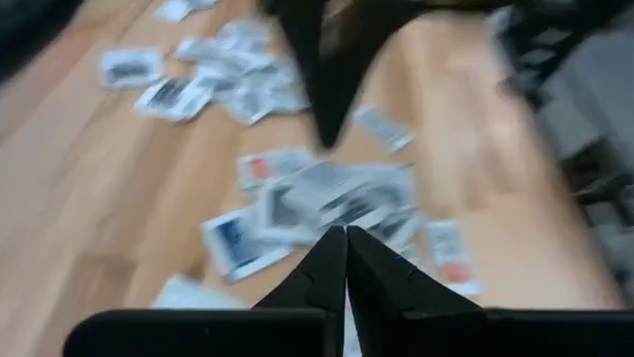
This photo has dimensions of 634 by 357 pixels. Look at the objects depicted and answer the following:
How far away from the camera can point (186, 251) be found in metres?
0.23

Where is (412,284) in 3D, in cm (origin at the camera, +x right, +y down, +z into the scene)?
(1.9, 2.1, 6.7)

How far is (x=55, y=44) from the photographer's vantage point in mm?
338

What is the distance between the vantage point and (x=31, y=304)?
193 mm

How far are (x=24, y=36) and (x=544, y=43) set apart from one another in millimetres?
785

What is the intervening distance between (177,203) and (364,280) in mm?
206

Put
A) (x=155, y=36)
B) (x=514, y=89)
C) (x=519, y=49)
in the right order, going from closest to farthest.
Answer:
1. (x=155, y=36)
2. (x=514, y=89)
3. (x=519, y=49)

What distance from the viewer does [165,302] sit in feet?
0.68

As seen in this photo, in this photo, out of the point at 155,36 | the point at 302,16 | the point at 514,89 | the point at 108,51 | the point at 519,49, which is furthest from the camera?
the point at 519,49

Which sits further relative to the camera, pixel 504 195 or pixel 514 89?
pixel 514 89

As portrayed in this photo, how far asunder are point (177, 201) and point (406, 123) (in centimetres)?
23.7

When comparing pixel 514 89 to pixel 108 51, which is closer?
pixel 108 51

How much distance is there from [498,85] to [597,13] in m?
0.35

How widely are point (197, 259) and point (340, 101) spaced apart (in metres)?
0.14

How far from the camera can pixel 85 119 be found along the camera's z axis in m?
0.28

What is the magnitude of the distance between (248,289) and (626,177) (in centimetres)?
32.6

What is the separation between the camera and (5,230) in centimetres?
21.6

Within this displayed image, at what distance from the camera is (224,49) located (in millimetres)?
371

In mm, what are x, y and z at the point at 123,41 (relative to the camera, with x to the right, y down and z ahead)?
(-206, -146, 359)

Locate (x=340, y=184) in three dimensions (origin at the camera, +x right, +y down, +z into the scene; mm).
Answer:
(18, 5, 262)

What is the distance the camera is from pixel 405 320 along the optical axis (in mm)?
56

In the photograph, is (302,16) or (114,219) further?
(114,219)

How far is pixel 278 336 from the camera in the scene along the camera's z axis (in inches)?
1.37
